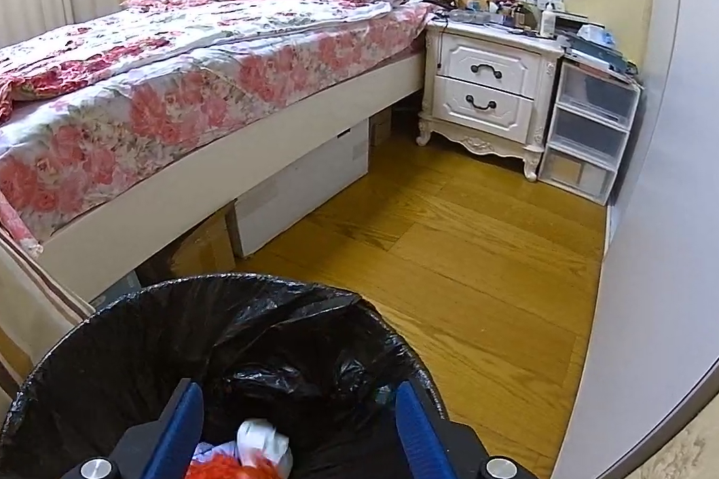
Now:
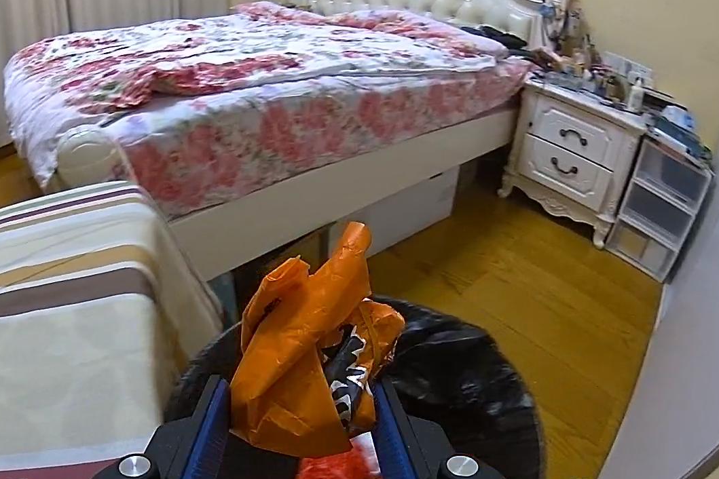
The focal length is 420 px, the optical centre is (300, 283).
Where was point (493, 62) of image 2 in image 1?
[388, 7]
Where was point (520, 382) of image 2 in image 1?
[411, 357]
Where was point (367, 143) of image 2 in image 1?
[256, 110]
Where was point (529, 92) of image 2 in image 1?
[433, 33]
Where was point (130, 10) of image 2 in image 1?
[24, 28]
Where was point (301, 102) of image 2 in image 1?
[172, 80]
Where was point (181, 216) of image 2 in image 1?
[65, 225]
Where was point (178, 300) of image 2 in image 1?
[26, 318]
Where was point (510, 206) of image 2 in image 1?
[431, 152]
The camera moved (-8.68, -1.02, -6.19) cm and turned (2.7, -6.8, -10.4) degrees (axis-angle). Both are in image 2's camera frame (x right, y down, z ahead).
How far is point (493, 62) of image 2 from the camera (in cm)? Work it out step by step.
In image 1: (388, 7)
Lens distortion: too large to triangulate
Depth ≈ 122.0 cm
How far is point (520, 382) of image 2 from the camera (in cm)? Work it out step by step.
In image 1: (411, 357)
Lens distortion: too large to triangulate
Depth ≈ 28.2 cm
